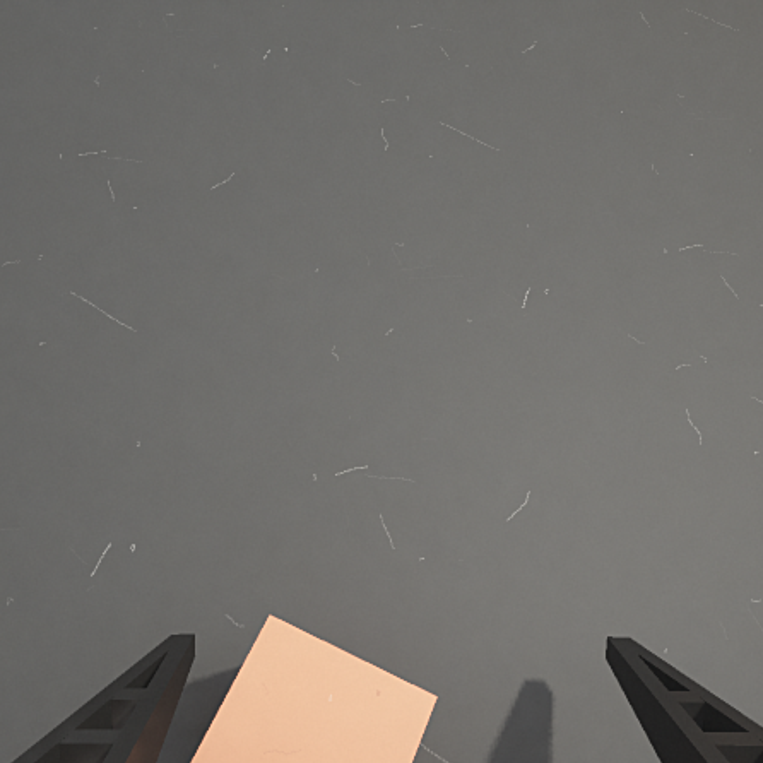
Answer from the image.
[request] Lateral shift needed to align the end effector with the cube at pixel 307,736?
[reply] 19 millimetres left.
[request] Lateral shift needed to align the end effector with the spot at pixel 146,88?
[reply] 89 millimetres left.
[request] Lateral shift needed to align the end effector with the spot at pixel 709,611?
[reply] 82 millimetres right.
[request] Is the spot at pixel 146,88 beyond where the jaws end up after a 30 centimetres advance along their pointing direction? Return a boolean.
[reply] False
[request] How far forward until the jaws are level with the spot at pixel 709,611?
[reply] Around 29 millimetres.
